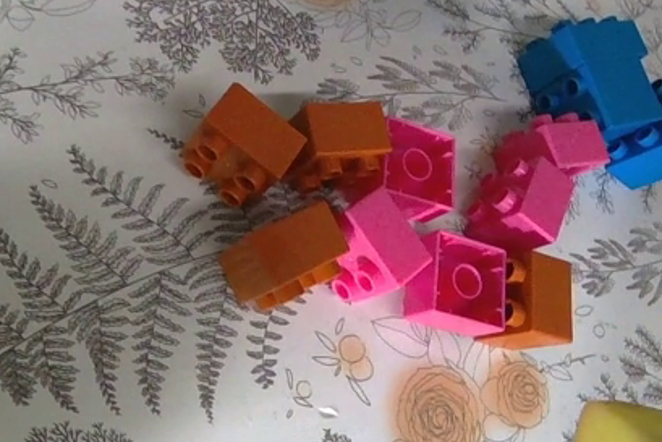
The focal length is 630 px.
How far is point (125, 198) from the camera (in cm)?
21.7
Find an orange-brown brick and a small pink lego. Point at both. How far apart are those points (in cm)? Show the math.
Orange-brown brick: pixel (285, 256), depth ≈ 19.8 cm
Small pink lego: pixel (387, 256), depth ≈ 21.1 cm
Gap across the image ≈ 3.5 cm
Depth gap = 21.1 − 19.8 = 1.3 cm
Distance = √(gap across the image² + depth gap²) = √(3.5² + 1.3²) = 3.7 cm
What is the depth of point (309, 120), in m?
0.216
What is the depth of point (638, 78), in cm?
28.8
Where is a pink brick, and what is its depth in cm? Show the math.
Pixel: (520, 209)
Opposite edges: (481, 187), (562, 220)
Size in the image = √((562 − 481)² + (220 − 187)²) = 87 px
Physical size ≈ 3.4 cm
Depth = focal length × physical size / size in the image = 630 × 3.4 / 87 = 24.6 cm
